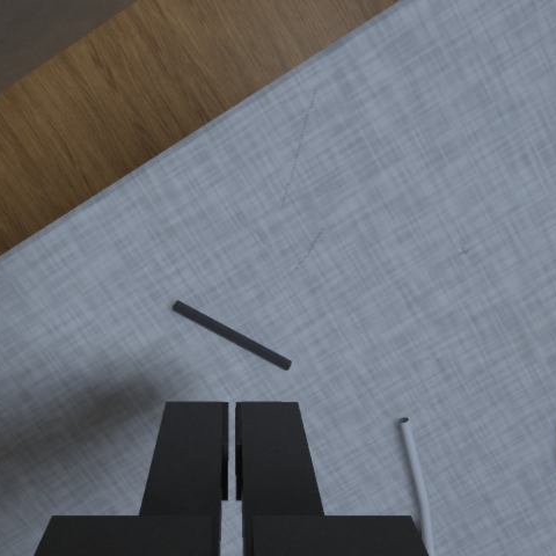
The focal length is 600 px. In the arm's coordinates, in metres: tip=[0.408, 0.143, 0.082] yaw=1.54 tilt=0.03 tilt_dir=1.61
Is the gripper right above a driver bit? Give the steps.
Driver bit: pixel (232, 335)
Going straight down, the gripper lands at: (226, 340)
Error right in the image ≈ 0.001 m
Error up in the image ≈ 0.003 m
Image right, in the arm's axes = (cos(yaw), sin(yaw)) = (cos(1.54), sin(1.54)) = (0.031, 1.000)
Image up, in the arm's axes = (-sin(yaw), cos(yaw)) = (-1.000, 0.031)
Move = error right · image right + error up · image up = 0.001 · (0.031, 1.000) + 0.003 · (-1.000, 0.031) = (-0.003, 0.001) m
New position = tip + move = (0.408, 0.143) + (-0.003, 0.001) = (0.405, 0.144) m
Distance to move = √((-0.003)² + 0.001²) = 0.003 m
Lined up (within 0.02 m)? 0.003 < 0.02, so yes
